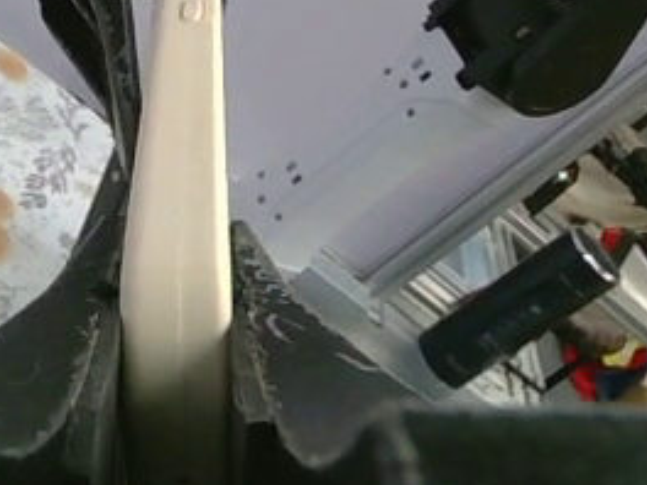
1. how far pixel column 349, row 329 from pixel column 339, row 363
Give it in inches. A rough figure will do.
35
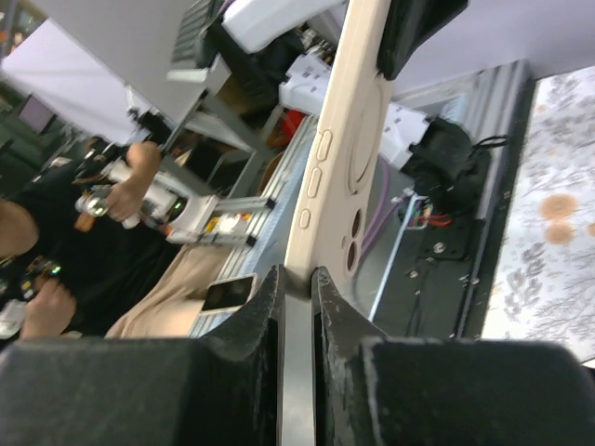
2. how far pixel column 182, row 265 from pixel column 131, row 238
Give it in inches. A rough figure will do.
7
